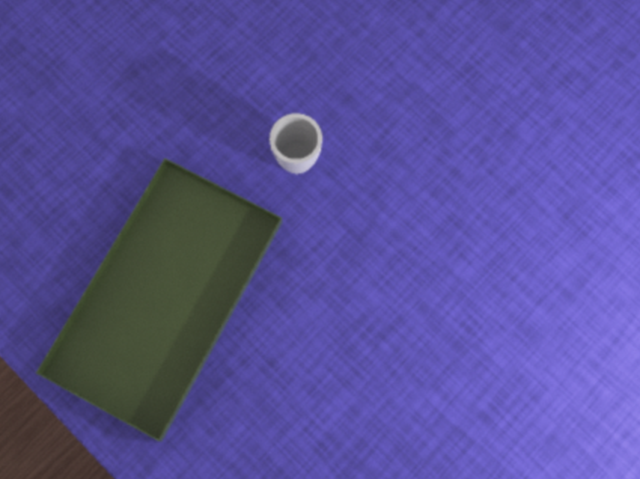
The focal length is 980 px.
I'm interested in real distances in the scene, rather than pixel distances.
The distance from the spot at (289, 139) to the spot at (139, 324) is 0.244 metres.
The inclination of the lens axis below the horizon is 77 deg.
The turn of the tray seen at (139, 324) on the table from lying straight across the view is 62 deg.
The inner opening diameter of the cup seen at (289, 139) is 0.044 metres.
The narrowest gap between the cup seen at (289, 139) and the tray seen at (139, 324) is 0.046 metres.
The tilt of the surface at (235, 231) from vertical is 90 deg.
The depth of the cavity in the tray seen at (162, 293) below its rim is 0.016 metres.
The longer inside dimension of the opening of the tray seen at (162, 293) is 0.245 metres.
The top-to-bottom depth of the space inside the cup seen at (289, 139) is 0.059 metres.
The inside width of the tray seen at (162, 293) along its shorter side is 0.136 metres.
